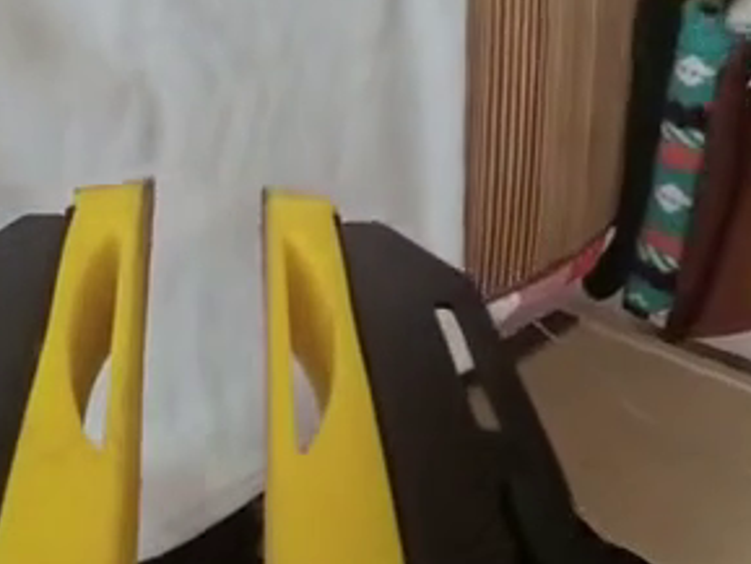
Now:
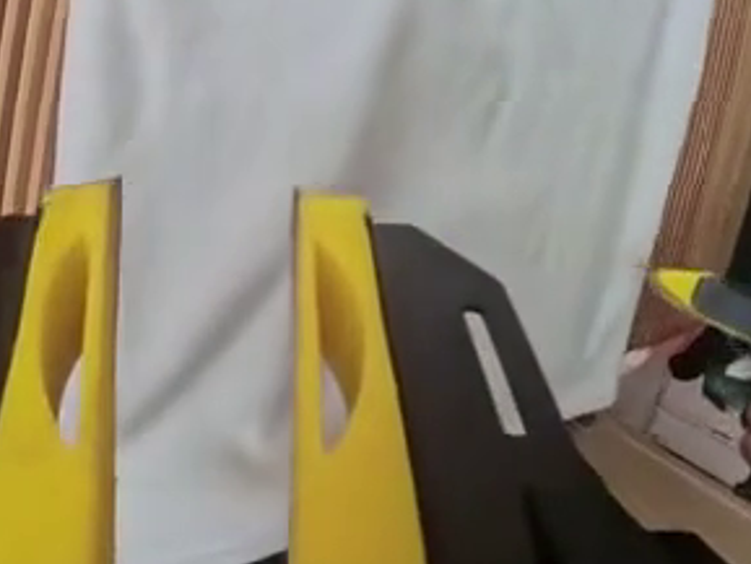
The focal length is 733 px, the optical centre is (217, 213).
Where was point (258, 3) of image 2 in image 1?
out of view
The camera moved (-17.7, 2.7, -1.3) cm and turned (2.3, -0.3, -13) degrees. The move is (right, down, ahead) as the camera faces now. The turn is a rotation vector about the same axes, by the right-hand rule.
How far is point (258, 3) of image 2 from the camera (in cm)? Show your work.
Match in image 1: out of view, so can't triangulate
Depth by eye ~ 27.5 cm
